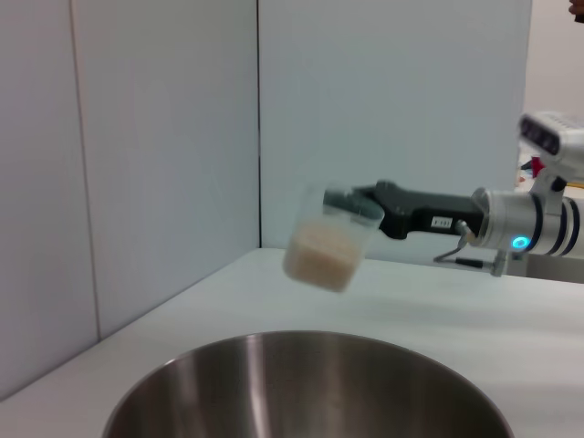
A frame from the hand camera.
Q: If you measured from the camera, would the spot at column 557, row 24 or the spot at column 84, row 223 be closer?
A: the spot at column 84, row 223
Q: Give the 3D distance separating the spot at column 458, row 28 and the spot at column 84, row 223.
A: about 56.7cm
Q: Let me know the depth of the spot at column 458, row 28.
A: about 78.7cm
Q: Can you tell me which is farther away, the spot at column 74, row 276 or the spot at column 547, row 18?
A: the spot at column 547, row 18
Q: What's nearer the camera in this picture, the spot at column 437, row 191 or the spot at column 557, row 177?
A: the spot at column 557, row 177
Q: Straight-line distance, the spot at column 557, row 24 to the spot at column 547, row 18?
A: about 4.4cm
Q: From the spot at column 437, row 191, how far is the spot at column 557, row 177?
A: about 33.1cm
